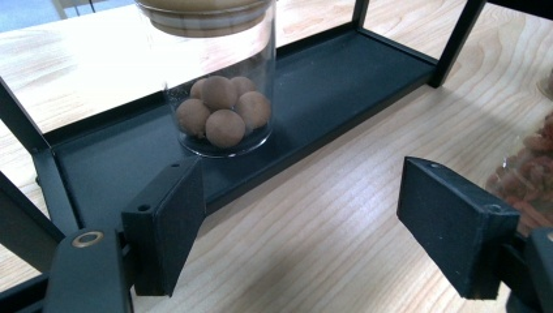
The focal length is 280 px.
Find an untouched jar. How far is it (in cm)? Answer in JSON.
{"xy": [210, 35], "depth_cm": 11.6}
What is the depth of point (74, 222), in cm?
13.5
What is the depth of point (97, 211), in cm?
14.3
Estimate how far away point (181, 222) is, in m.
0.079
